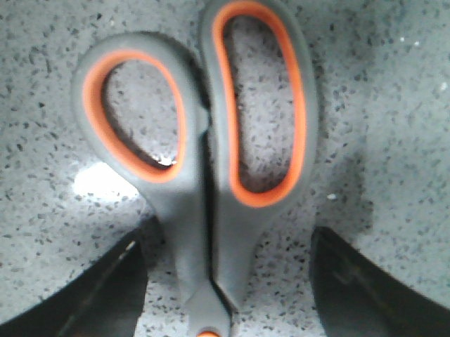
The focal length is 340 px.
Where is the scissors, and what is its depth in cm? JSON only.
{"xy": [213, 247], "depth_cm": 12.0}
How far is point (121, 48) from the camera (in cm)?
10.7
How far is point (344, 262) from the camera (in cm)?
9.0
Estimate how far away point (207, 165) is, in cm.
11.8
